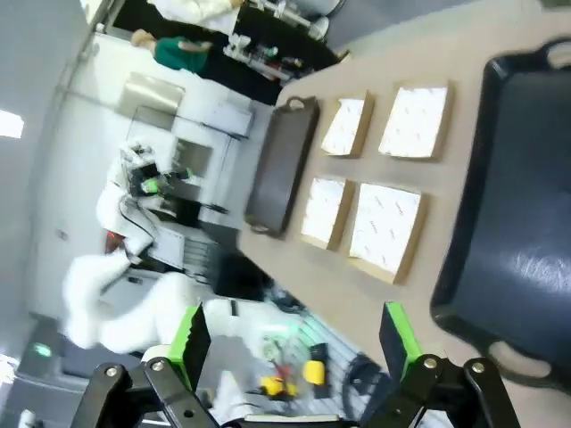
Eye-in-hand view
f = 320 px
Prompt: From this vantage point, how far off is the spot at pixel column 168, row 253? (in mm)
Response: 1977

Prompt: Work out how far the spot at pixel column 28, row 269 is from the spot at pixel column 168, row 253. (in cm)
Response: 264.6

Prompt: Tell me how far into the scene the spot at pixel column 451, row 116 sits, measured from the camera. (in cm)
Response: 44.2

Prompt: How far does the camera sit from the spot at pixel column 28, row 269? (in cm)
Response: 302.8

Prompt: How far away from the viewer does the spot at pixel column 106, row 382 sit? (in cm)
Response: 8.7

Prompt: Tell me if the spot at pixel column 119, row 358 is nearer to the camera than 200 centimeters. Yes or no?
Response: no

